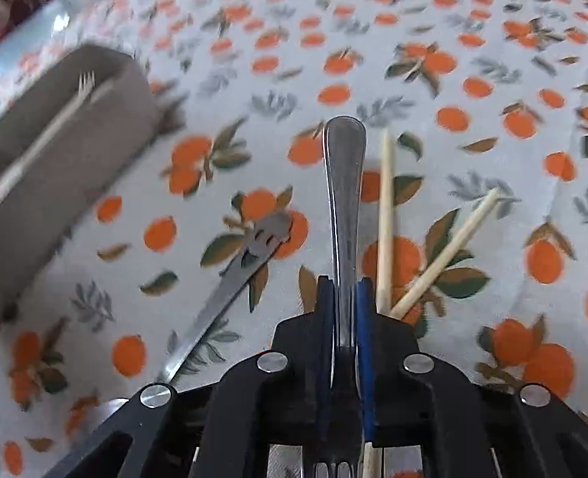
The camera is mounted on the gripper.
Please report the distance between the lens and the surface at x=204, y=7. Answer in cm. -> 35.2cm
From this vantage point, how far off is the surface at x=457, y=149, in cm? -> 18.7cm
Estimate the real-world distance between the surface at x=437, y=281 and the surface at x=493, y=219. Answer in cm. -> 4.4cm
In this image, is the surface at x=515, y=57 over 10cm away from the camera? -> yep
